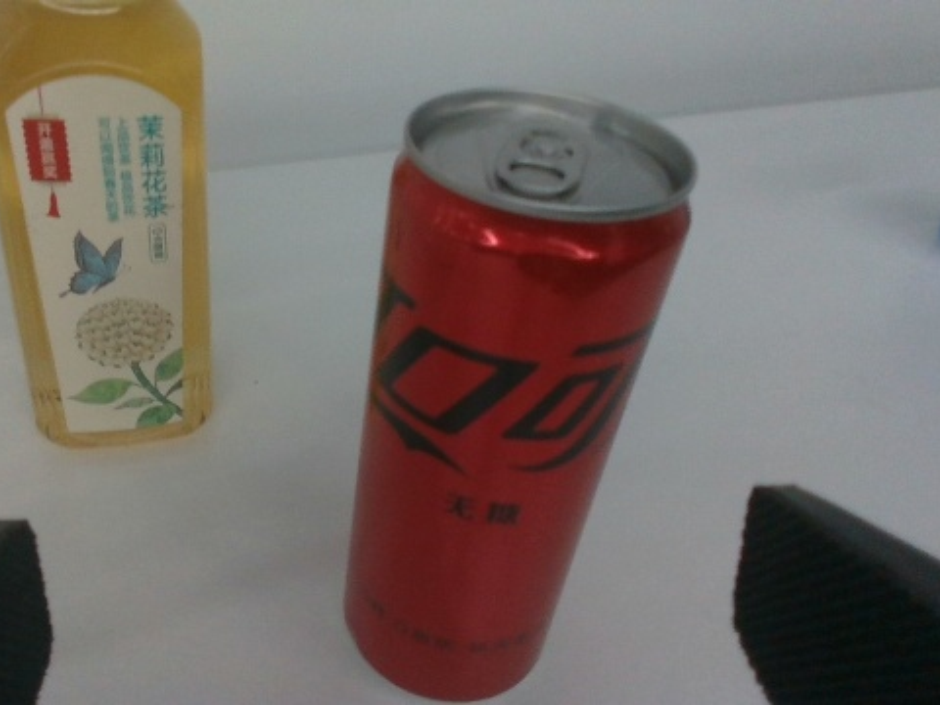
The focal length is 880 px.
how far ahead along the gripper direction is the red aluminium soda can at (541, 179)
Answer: about 5.8 centimetres
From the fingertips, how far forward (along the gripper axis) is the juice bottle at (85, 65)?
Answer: about 13.4 centimetres
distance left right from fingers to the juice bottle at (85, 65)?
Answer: left by 7.0 centimetres
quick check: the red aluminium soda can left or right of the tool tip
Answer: right
